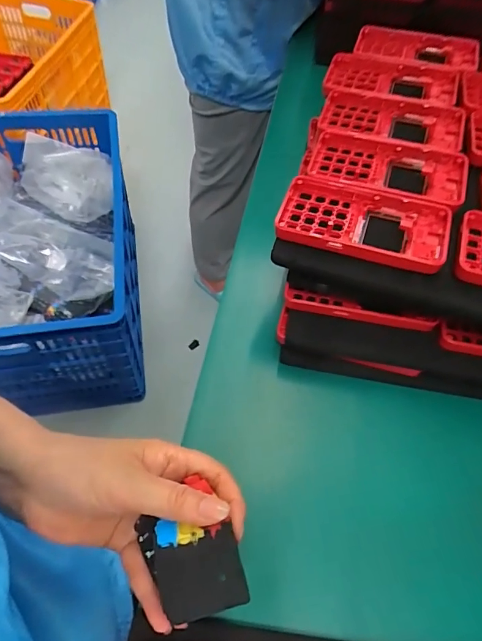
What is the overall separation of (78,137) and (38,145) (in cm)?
12.6

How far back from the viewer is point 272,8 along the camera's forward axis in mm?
720

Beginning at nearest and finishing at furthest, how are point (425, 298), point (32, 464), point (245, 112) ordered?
point (32, 464), point (425, 298), point (245, 112)

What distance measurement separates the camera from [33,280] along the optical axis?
0.959 metres

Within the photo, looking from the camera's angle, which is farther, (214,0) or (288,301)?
(214,0)

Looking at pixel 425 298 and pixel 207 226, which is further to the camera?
pixel 207 226

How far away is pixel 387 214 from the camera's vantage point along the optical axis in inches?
13.24

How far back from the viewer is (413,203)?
330 millimetres

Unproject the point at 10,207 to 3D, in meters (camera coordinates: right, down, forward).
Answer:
(-0.555, -0.272, 1.018)

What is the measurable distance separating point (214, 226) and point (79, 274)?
1.217 ft

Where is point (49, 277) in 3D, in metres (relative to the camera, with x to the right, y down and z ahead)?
(-0.439, -0.099, 0.966)

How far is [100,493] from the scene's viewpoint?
9.31 inches

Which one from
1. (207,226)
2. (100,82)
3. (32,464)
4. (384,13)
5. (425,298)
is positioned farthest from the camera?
(100,82)

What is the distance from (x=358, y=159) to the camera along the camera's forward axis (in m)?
0.371

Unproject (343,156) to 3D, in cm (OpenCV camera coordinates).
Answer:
(9.1, -14.5, 37.1)

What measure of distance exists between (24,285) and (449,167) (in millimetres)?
901

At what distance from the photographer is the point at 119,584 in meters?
0.357

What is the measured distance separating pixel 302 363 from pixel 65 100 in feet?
5.429

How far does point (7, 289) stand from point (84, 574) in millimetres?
754

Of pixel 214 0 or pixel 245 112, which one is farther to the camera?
pixel 245 112

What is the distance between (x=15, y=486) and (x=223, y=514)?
0.128 m

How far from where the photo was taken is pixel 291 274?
329 mm

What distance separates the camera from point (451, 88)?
42.0 centimetres
